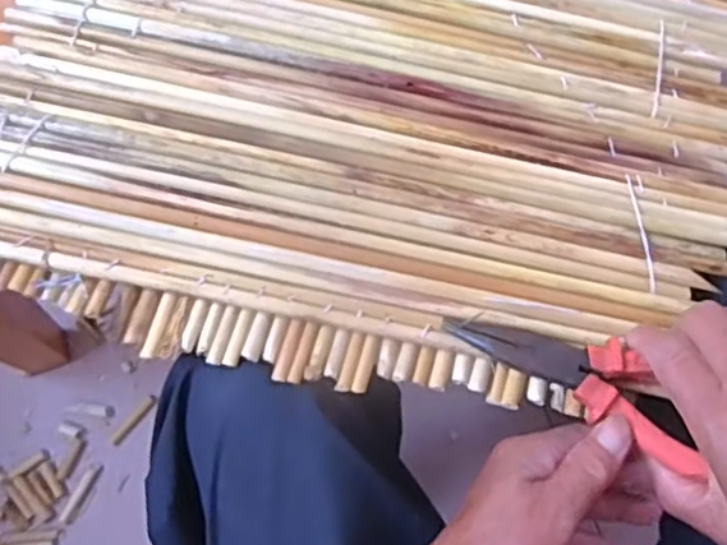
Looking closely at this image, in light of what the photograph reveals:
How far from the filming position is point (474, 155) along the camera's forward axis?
40.6 centimetres

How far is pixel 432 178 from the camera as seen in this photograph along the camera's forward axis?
404mm

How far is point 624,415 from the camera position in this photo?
352 millimetres

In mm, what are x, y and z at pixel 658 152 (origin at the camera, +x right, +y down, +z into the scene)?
(168, -69, 412)

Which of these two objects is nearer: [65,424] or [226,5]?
[226,5]

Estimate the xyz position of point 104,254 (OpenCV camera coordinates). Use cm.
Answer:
(-13.0, -1.2, 38.8)

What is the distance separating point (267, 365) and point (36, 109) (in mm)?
187

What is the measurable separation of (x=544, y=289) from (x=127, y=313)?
21.3 centimetres

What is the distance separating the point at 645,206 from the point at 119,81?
0.978ft

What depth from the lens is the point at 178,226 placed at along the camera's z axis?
390 millimetres

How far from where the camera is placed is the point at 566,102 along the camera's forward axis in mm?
417

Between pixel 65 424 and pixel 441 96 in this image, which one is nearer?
pixel 441 96

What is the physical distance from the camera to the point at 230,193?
398 mm

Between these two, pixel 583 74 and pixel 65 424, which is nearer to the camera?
pixel 583 74

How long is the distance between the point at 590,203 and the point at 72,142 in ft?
0.922

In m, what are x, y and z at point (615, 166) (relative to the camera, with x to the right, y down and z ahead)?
(0.141, -0.060, 0.407)

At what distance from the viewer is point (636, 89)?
16.56 inches

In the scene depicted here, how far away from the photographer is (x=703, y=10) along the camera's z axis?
431 mm

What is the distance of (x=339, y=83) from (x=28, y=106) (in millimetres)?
169

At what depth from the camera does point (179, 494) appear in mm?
418

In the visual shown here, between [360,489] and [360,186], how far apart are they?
0.151m
